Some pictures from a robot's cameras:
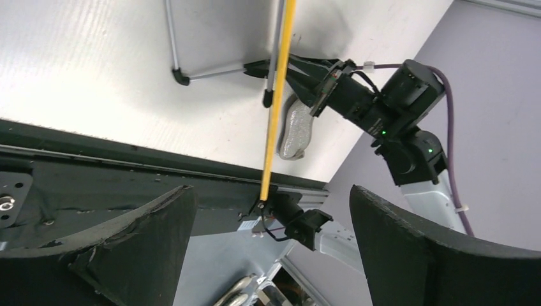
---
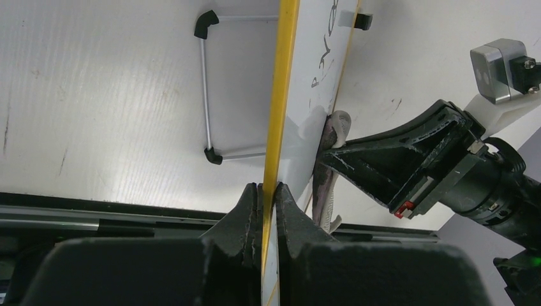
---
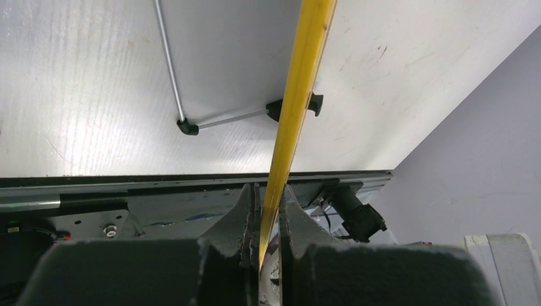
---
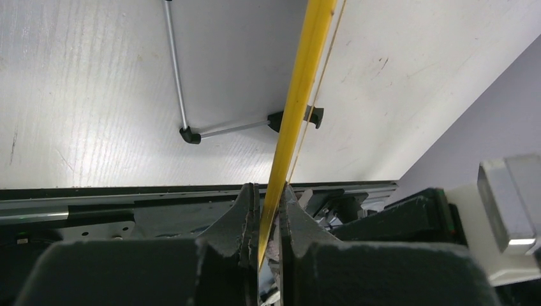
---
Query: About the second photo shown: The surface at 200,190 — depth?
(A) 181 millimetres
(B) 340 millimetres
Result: B
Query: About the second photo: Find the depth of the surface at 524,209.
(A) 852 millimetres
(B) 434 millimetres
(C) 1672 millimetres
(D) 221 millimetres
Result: D
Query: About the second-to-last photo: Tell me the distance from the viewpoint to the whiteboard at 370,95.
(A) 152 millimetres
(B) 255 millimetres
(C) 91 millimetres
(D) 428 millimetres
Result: D
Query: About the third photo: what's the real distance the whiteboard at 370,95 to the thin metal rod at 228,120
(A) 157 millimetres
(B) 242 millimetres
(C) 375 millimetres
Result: B
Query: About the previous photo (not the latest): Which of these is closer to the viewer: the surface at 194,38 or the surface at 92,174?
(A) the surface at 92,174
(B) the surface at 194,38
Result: B
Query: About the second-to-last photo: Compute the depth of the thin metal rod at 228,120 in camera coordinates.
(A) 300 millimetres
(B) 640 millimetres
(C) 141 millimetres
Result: A
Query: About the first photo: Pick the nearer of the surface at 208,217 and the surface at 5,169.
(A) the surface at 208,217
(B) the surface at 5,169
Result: B
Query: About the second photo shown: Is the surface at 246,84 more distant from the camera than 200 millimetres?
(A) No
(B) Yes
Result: B
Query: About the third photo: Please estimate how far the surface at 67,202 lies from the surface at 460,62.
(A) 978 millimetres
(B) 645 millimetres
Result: B
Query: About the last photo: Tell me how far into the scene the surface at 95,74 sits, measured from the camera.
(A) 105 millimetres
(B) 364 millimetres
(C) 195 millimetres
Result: C
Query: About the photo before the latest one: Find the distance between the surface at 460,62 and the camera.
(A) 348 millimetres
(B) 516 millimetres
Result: B
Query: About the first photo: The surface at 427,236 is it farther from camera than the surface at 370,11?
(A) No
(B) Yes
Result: A
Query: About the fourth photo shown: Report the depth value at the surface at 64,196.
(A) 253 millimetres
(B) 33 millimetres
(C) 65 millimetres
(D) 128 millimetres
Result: A
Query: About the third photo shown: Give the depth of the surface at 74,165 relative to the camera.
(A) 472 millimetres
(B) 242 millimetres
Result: B
